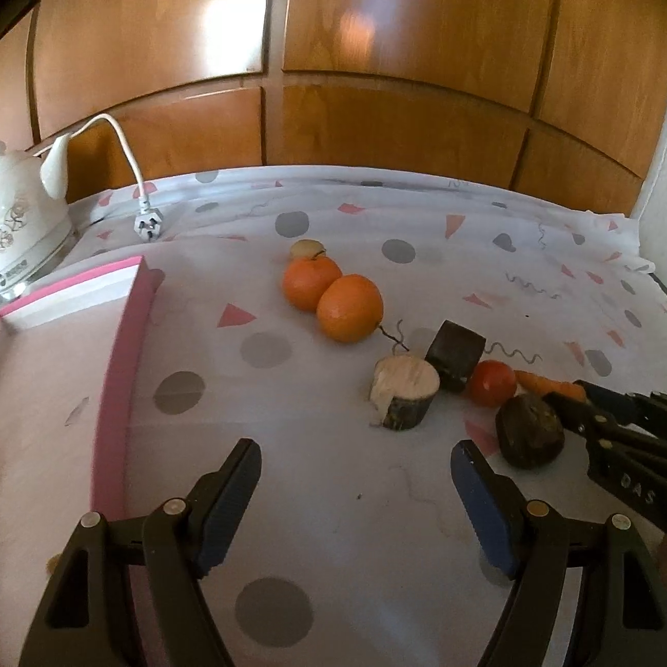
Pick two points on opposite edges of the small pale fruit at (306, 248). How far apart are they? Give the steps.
Real size: about 2.6 cm
Opposite edges: (289, 250), (324, 246)
Size in pixels = sqrt((324 - 289)^2 + (250 - 246)^2) = 35 px
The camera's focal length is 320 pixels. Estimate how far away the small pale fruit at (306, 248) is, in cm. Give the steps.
Depth = focal length * real size / size in pixels = 320 * 2.6 / 35 = 23.8 cm
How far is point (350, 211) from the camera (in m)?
0.27
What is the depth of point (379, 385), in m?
0.15
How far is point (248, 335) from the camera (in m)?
0.18
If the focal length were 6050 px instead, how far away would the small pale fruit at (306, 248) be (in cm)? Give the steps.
Depth = focal length * real size / size in pixels = 6050 * 2.6 / 35 = 449.4 cm
